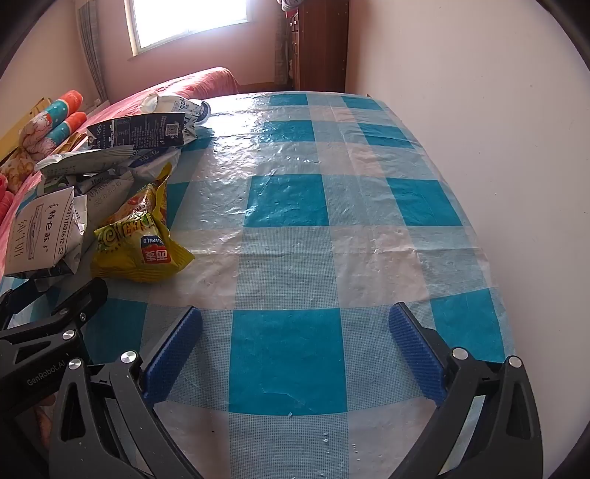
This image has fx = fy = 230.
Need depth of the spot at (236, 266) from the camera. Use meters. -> 0.13 m.
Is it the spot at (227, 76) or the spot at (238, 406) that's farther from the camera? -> The spot at (227, 76).
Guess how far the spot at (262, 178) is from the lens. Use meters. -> 0.18 m.
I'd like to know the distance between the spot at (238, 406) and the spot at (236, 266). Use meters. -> 0.08 m.
